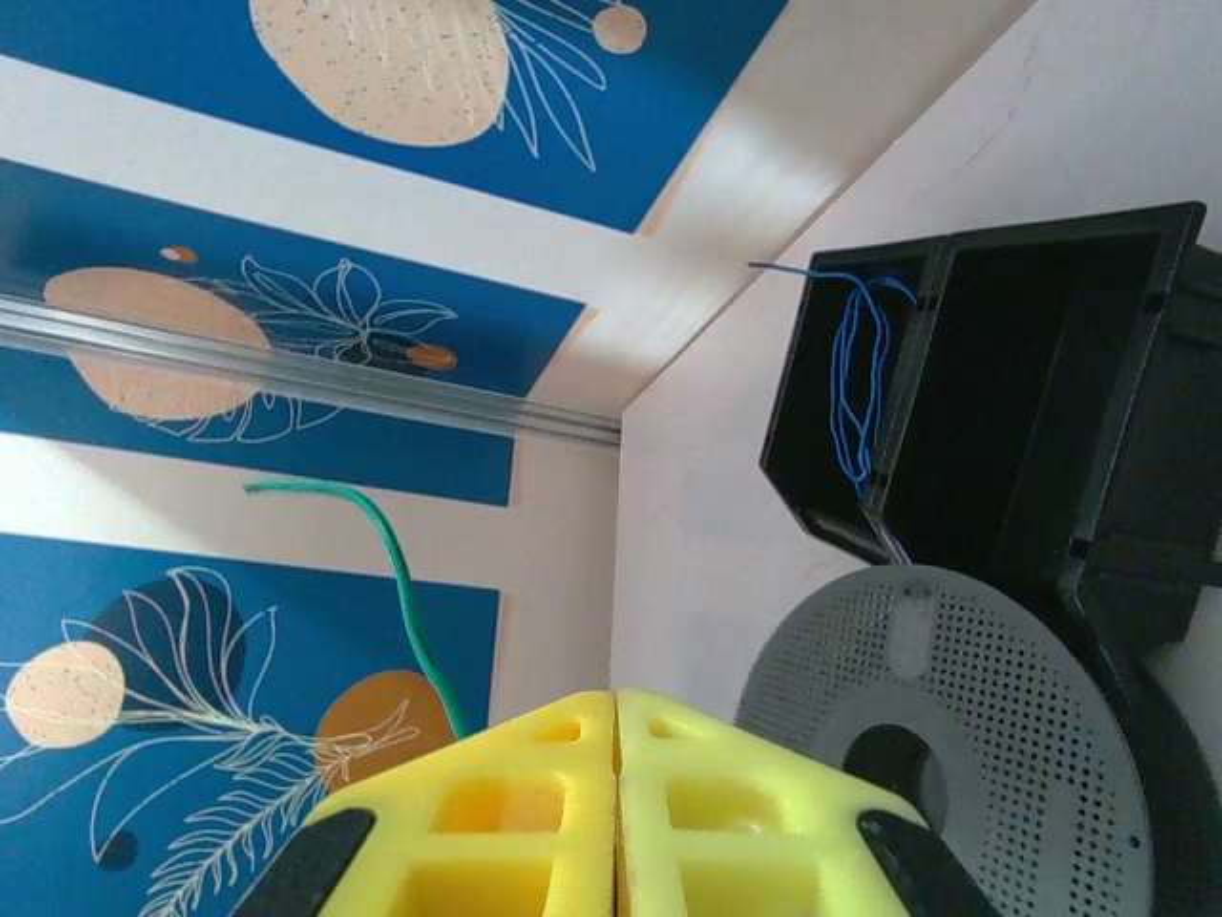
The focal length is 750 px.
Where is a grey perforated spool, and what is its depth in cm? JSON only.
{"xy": [923, 650], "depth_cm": 34.6}
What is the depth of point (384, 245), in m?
0.71
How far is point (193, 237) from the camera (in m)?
0.71
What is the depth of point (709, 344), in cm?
78.8
